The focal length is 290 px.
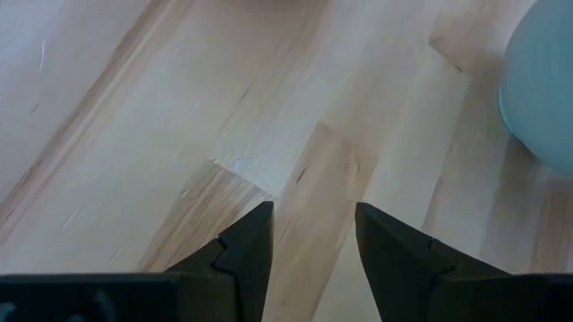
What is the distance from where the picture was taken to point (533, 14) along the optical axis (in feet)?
0.52

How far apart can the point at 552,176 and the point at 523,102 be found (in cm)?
10.1

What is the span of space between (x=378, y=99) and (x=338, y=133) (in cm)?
3.7

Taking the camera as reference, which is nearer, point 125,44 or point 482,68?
point 125,44

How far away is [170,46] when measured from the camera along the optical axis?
0.465 feet

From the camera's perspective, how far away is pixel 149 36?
13.9 centimetres

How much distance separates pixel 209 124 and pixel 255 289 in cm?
9.0

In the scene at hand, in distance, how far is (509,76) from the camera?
0.569 ft

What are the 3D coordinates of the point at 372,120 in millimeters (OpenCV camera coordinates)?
(50, -26, 175)

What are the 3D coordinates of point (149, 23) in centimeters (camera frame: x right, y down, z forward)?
(-6.8, -6.9, 14.0)

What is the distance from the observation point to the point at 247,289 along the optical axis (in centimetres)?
6.7

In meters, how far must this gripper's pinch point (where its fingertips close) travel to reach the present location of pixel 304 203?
0.04

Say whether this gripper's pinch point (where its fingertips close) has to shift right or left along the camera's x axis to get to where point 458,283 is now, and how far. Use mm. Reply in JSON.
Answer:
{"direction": "right", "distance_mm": 20}

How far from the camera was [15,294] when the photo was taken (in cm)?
3.5

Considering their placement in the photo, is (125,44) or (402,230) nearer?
(402,230)

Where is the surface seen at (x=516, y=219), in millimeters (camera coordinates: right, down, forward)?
(161, 40, 204)

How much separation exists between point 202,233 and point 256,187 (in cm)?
3.3

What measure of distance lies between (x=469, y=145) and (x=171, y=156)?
19.1 centimetres

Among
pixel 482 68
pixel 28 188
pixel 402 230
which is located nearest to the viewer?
pixel 402 230

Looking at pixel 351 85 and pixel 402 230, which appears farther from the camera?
pixel 351 85

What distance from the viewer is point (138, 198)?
0.417 feet

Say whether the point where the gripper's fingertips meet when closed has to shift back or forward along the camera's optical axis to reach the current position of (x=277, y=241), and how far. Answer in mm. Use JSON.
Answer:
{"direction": "forward", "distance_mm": 35}

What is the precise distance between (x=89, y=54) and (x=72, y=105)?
0.082 feet

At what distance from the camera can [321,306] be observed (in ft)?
0.49

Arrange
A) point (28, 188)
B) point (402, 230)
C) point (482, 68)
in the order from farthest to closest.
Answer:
point (482, 68) > point (28, 188) > point (402, 230)

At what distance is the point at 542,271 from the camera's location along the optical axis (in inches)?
7.97

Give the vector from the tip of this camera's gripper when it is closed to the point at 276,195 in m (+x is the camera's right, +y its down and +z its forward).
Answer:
(-0.017, -0.003, 0.038)
